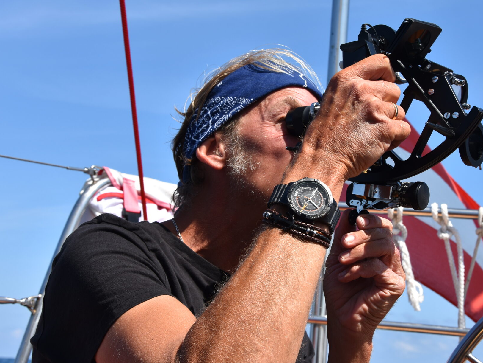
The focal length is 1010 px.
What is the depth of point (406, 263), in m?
2.420
